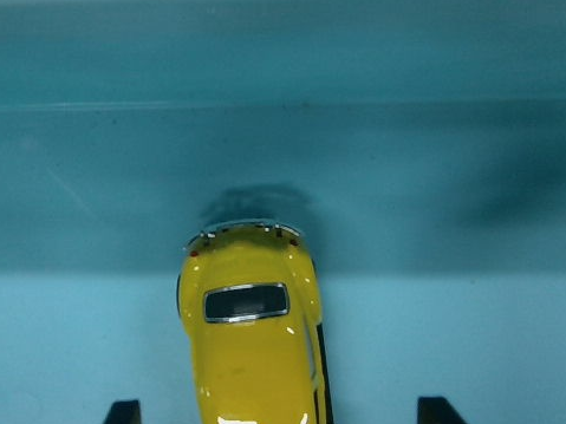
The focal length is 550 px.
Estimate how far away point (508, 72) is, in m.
0.156
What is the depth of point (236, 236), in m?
0.176
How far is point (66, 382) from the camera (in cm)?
20.6
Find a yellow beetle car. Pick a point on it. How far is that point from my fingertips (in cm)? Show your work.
Where the fingertips would meet: at (278, 422), depth ≈ 16.0 cm
Yellow beetle car: at (248, 298), depth ≈ 16.6 cm
Forward = object depth - fingertip depth = 16.6 - 16.0 = 0.6 cm
Right of the fingertips ≈ -0.8 cm
Down from the fingertips ≈ -3.5 cm
Straight-line distance = sqrt(forward^2 + right^2 + down^2) = sqrt(0.6^2 + (-0.8)^2 + (-3.5)^2) = 3.6 cm
